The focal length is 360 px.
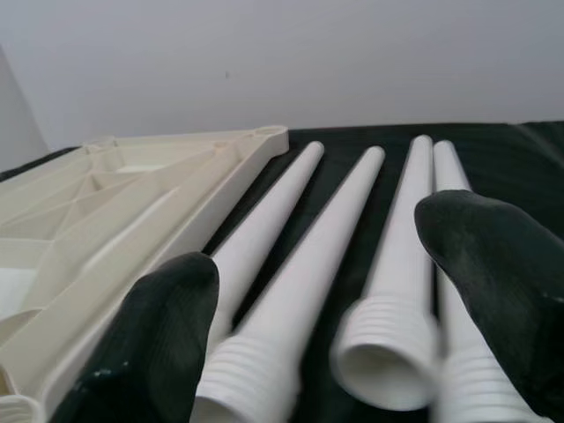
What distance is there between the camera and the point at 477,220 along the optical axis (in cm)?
7.6

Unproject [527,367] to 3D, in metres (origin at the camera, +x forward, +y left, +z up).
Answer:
(0.063, -0.043, -0.029)

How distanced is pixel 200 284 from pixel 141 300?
1.8 centimetres

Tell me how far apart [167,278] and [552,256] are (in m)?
0.073

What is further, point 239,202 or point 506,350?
point 239,202

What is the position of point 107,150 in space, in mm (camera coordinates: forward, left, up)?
(558, 274, 88)

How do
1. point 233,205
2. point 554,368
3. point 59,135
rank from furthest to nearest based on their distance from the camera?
point 59,135 > point 233,205 > point 554,368

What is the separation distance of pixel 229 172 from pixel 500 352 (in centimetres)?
32.9

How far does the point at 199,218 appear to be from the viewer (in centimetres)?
26.7

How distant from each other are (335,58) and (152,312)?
578 millimetres

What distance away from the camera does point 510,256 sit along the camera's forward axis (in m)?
0.064

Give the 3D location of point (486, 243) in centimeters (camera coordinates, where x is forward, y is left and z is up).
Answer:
(7.1, -4.1, -0.7)

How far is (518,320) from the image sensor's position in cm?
6.1

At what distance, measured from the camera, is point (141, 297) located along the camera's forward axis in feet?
0.228

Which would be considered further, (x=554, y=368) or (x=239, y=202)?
(x=239, y=202)

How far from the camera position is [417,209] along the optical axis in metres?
0.104

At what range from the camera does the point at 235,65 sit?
612 mm

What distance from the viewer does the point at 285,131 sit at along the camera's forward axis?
49.4cm

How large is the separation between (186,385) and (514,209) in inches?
3.02

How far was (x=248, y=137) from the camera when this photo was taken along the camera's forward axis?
454 mm

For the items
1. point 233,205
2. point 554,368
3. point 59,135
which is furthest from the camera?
point 59,135
